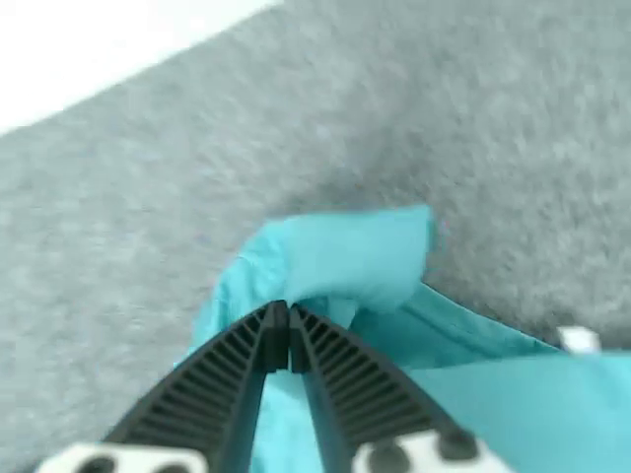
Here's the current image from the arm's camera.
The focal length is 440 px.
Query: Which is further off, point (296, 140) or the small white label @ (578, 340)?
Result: point (296, 140)
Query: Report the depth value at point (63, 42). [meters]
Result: 0.302 meters
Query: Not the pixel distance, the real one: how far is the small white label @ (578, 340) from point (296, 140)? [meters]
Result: 0.186 meters
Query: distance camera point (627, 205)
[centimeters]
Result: 23.2 centimeters
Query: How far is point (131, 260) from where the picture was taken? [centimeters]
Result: 27.1 centimeters
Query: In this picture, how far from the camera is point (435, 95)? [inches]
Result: 10.3 inches
